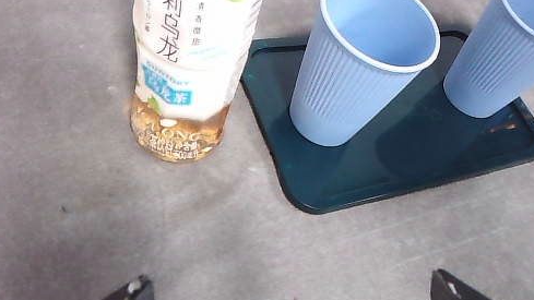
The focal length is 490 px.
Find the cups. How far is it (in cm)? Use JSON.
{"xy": [362, 58], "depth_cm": 29.4}
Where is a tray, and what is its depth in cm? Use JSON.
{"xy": [405, 157], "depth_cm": 40.6}
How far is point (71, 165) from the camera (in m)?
0.32
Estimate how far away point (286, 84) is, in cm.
40.8
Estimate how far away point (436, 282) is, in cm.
11.8
